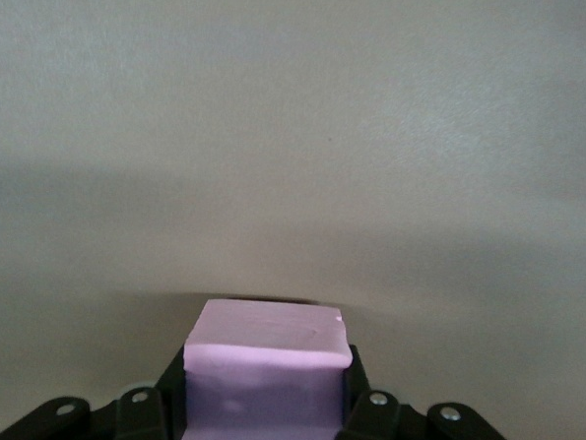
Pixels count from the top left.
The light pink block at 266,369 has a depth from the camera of 13.5 centimeters.
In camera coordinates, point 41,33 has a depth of 17.0 centimeters.
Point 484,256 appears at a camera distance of 20.2 centimeters.
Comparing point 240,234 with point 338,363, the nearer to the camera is point 338,363.
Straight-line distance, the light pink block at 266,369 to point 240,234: 7.5 centimeters.
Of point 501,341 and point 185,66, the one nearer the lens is point 185,66.
